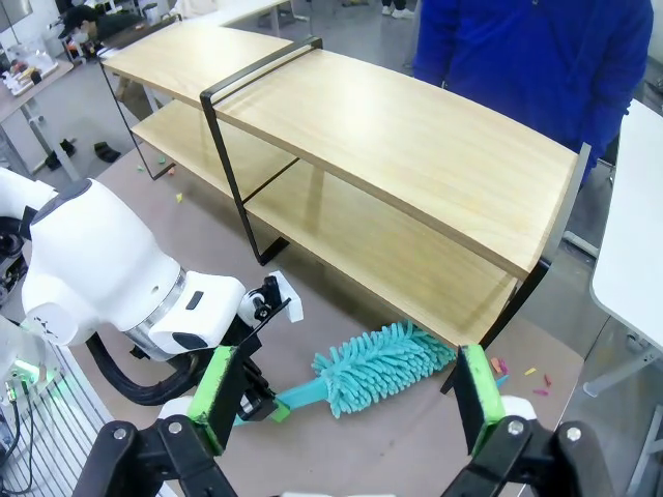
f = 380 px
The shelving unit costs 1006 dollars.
Range to the shelves at pixel column 394, row 135?
36.5cm.
How distant is the shelves at pixel column 394, row 135 from the point at column 209, row 99?
22.5cm.
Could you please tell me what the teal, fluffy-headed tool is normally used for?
It is normally used for dusting and wiping surfaces clean.
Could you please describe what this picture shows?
A white robot arm holds a teal duster beside a wooden two-tier shelf with a black metal frame, while a person in blue stands behind it.
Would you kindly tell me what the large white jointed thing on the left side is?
It is a robot arm.
Find the depth of the point at column 381, row 209.
55.2cm.
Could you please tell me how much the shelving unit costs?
1006 dollars.
